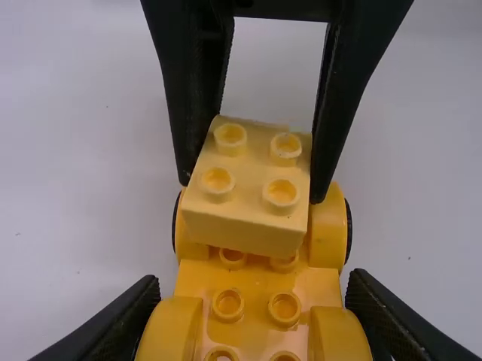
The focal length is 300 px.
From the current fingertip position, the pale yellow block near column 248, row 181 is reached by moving 0 mm to the left, 38 mm up and 1 mm forward.
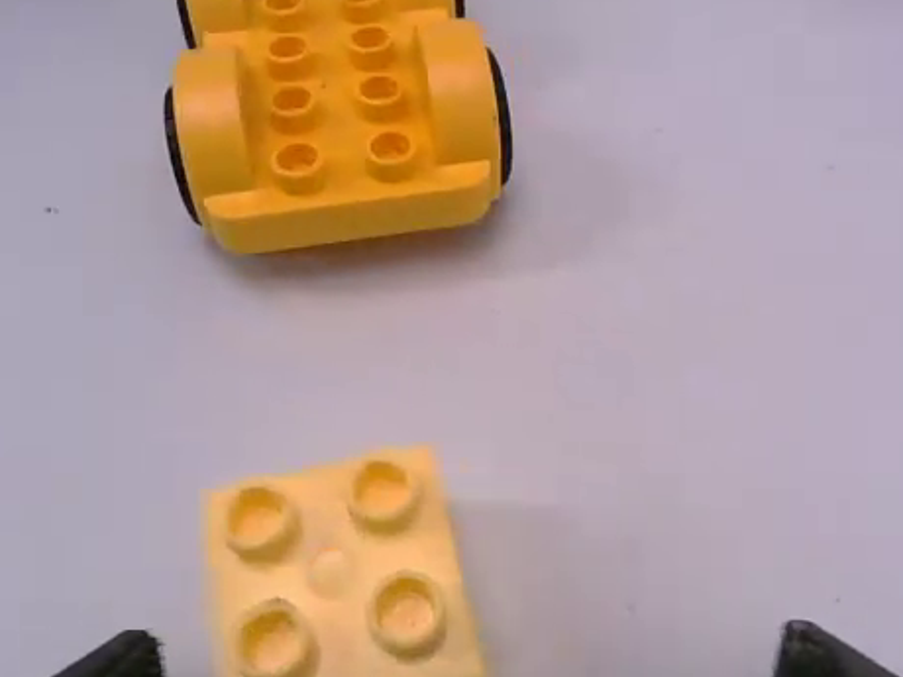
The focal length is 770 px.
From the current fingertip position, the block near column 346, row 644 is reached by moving 14 mm to the left, 6 mm up and 2 mm back.
